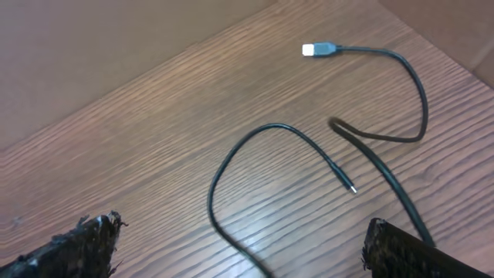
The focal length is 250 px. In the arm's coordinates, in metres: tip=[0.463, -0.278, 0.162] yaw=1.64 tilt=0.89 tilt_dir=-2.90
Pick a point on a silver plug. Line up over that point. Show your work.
Silver plug: pixel (319, 50)
Going straight down, the gripper lands at: (280, 245)
Error right in the picture: about 0.063 m
Error up in the picture: about 0.230 m
Picture right, in the arm's axes = (cos(yaw), sin(yaw)) = (cos(1.64), sin(1.64)) = (-0.069, 0.998)
Picture up, in the arm's axes = (-sin(yaw), cos(yaw)) = (-0.998, -0.069)
Move = error right * picture right + error up * picture up = 0.063 * (-0.069, 0.998) + 0.230 * (-0.998, -0.069) = (-0.234, 0.047) m
Goal = tip + move = (0.463, -0.278) + (-0.234, 0.047) = (0.229, -0.231) m
Distance to move = sqrt((-0.234)^2 + 0.047^2) = 0.239 m
Lined up before the move (within 0.02 m)? 0.239 >= 0.02, so no
